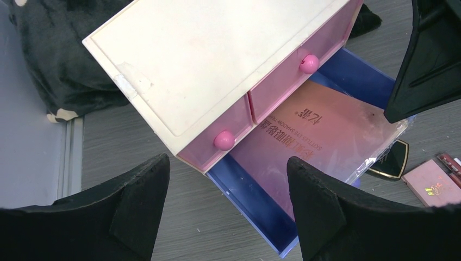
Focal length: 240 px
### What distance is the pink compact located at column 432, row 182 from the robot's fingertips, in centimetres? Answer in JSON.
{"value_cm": 36.0}

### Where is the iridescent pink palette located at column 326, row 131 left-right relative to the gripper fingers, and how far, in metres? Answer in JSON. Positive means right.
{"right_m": 0.108}

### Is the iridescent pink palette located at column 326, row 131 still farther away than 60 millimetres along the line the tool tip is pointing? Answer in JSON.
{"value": true}

